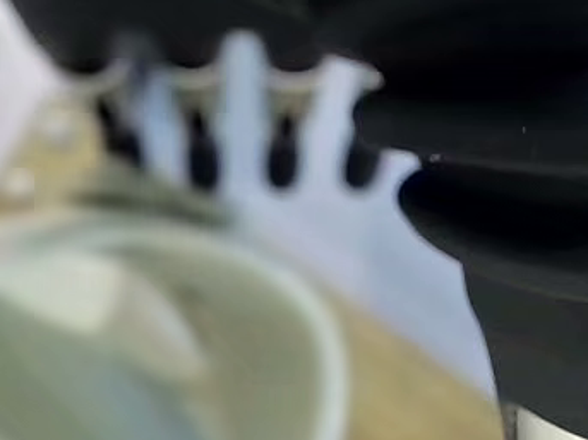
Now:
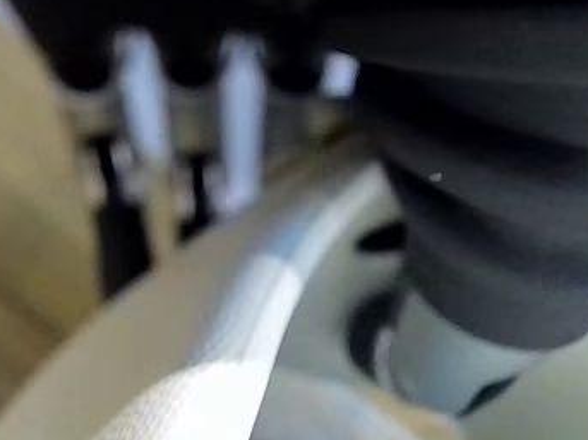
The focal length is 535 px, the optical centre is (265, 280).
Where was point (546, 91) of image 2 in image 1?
on the gripper
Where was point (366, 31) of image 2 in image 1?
on the gripper
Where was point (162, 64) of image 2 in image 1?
on the gripper
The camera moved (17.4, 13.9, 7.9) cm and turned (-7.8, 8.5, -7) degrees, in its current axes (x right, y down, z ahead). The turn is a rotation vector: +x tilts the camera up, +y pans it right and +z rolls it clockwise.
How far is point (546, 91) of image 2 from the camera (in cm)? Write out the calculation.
Same point in image 1: it moves with the camera, so can't triangulate
Depth by eye ≈ 6.2 cm
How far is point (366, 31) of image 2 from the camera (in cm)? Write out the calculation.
Same point in image 1: it moves with the camera, so can't triangulate
Depth by eye ≈ 7.1 cm
